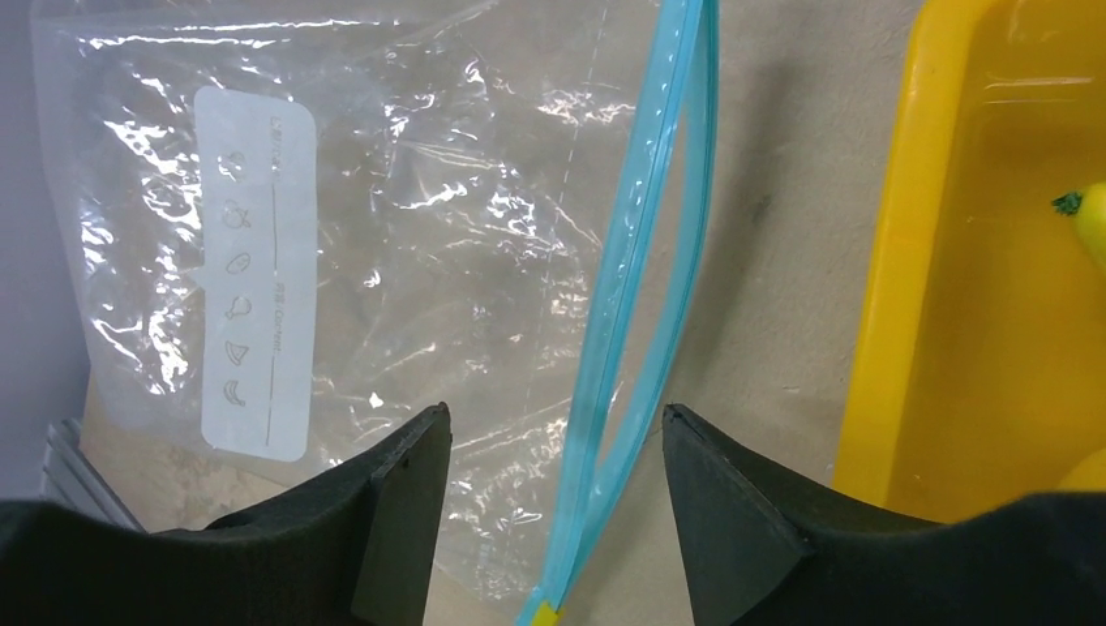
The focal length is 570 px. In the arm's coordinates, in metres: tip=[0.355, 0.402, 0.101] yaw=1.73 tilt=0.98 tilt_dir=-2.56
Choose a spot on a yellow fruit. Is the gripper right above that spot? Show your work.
Yellow fruit: pixel (1076, 202)
Spot straight below the gripper: (600, 411)
Offset right in the picture ≈ 0.114 m
Offset up in the picture ≈ 0.052 m
Picture right, in the arm's axes = (cos(yaw), sin(yaw)) = (cos(1.73), sin(1.73)) = (-0.159, 0.987)
Picture up, in the arm's axes = (-sin(yaw), cos(yaw)) = (-0.987, -0.159)
Move = offset right × picture right + offset up × picture up = 0.114 × (-0.159, 0.987) + 0.052 × (-0.987, -0.159) = (-0.069, 0.104) m
Goal = tip + move = (0.355, 0.402) + (-0.069, 0.104) = (0.286, 0.506) m
Length of the move = √((-0.069)² + 0.104²) = 0.125 m
Lined up (within 0.02 m)? 0.125 ≥ 0.02, so no
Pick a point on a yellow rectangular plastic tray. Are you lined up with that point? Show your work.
Yellow rectangular plastic tray: pixel (977, 397)
Spot straight below the gripper: (600, 411)
Offset right in the picture ≈ 0.097 m
Offset up in the picture ≈ 0.004 m
Picture right, in the arm's axes = (cos(yaw), sin(yaw)) = (cos(1.73), sin(1.73)) = (-0.159, 0.987)
Picture up, in the arm's axes = (-sin(yaw), cos(yaw)) = (-0.987, -0.159)
Move = offset right × picture right + offset up × picture up = 0.097 × (-0.159, 0.987) + 0.004 × (-0.987, -0.159) = (-0.019, 0.095) m
Goal = tip + move = (0.355, 0.402) + (-0.019, 0.095) = (0.336, 0.497) m
Length of the move = √((-0.019)² + 0.095²) = 0.097 m
Lined up (within 0.02 m)? 0.097 ≥ 0.02, so no
